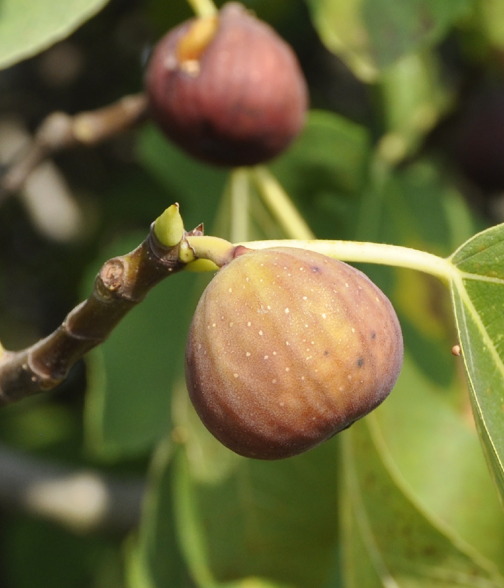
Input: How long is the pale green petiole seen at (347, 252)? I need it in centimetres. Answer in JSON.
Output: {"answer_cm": 5.5}
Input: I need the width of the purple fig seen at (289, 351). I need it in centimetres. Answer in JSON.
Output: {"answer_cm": 4.3}
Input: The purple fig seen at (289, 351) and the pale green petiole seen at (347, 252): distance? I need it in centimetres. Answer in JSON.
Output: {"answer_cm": 2.6}
